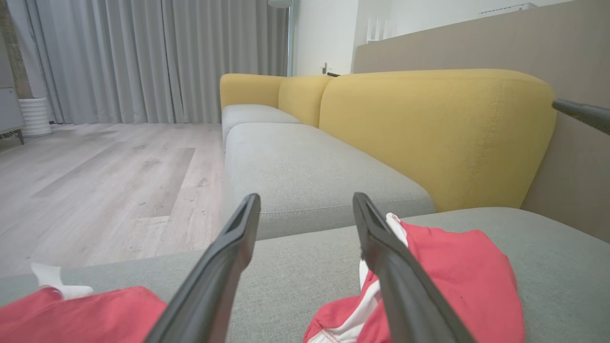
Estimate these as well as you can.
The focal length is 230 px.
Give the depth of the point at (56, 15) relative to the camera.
234.6 cm.
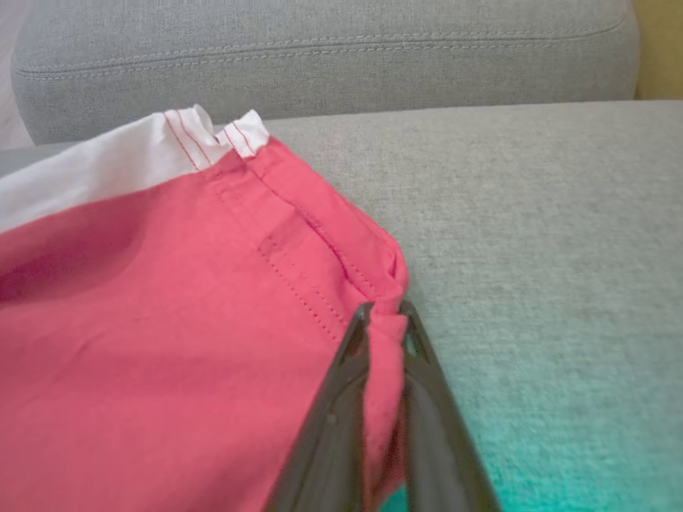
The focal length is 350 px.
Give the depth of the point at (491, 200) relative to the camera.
12.4 cm.
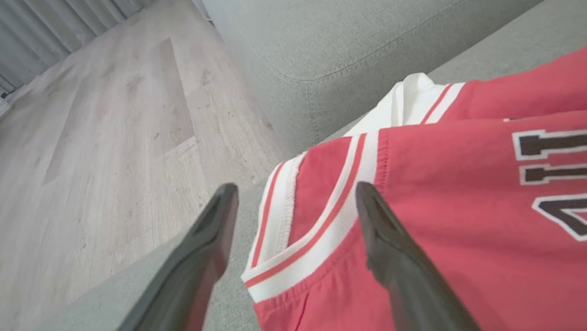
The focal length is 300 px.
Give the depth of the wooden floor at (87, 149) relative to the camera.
131.1 cm.
